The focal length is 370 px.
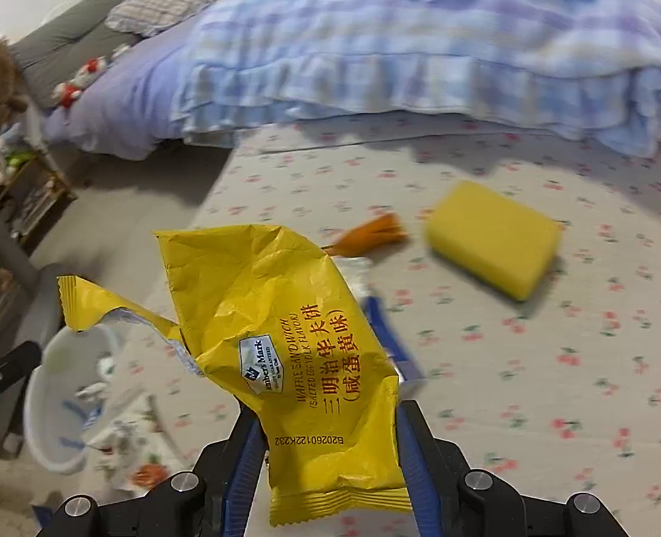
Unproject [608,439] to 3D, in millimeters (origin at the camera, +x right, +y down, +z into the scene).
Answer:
(166, 95, 157)

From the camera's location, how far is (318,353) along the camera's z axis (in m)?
0.108

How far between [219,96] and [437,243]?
0.380 m

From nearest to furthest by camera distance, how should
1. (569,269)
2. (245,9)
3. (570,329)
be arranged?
(570,329), (569,269), (245,9)

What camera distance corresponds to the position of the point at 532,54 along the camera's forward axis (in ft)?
0.776

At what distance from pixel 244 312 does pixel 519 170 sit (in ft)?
0.943

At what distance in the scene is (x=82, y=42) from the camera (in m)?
1.160

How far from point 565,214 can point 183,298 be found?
0.924 feet

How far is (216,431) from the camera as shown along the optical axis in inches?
9.43

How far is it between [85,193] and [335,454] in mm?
1786

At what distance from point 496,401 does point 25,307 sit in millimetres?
1225

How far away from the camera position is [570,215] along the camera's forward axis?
254 millimetres

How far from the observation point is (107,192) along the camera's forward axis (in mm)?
1310

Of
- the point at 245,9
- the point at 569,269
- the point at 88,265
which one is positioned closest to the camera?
the point at 569,269

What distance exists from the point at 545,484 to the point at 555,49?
31.2 centimetres

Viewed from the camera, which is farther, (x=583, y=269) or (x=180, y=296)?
(x=583, y=269)

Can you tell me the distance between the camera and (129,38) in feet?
4.148

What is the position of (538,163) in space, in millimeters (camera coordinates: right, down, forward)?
(188, -102, 296)

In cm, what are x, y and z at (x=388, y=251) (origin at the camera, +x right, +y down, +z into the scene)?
(4.5, -1.3, 28.7)

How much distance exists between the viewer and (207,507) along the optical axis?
0.064m

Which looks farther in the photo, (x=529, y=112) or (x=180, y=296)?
(x=529, y=112)

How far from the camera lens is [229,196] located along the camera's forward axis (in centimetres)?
39.6
